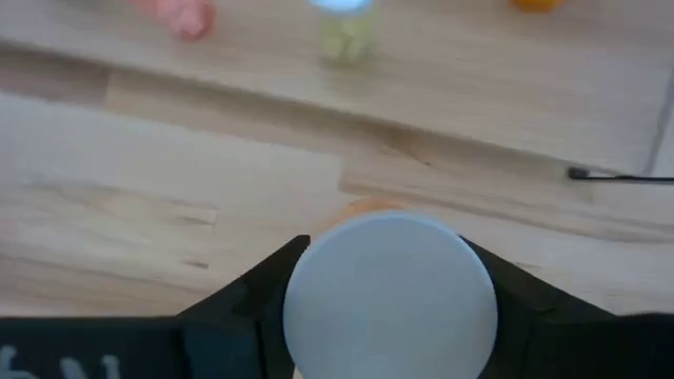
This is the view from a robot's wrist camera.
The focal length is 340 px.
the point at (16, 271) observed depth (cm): 20.9
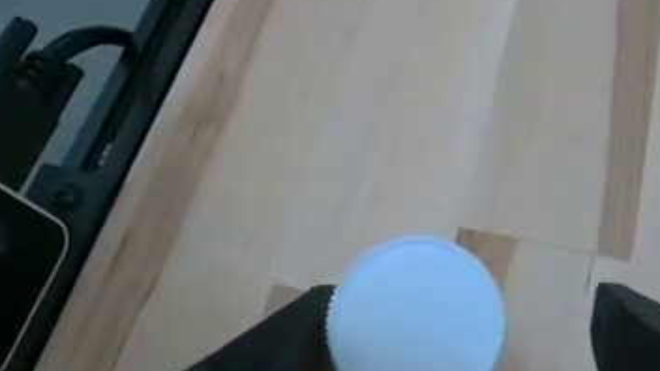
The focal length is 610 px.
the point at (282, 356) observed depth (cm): 7.6
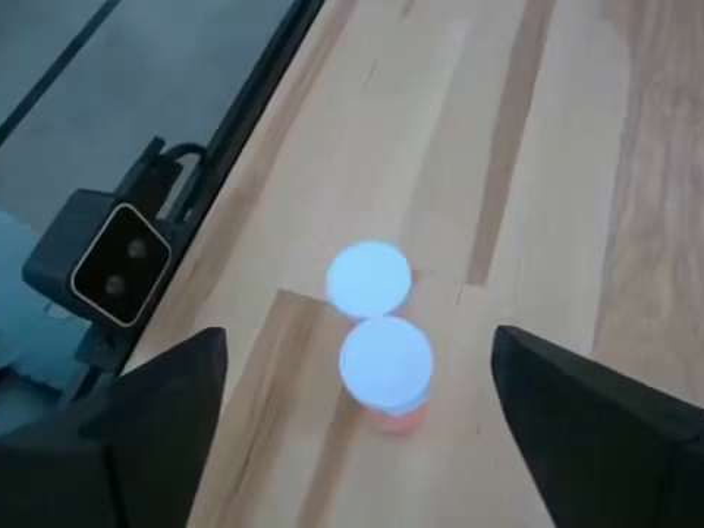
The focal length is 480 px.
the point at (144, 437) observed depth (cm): 6.4
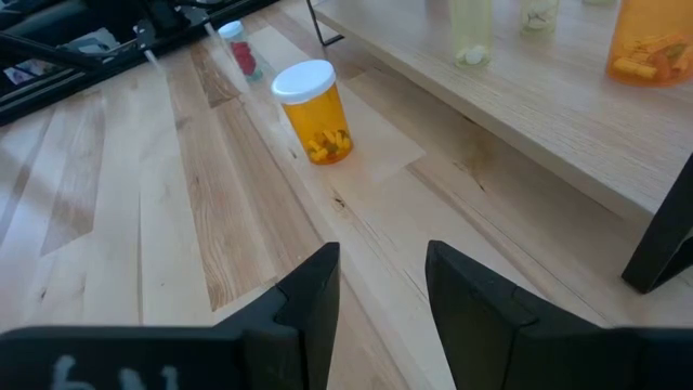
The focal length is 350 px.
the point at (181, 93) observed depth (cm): 46.2
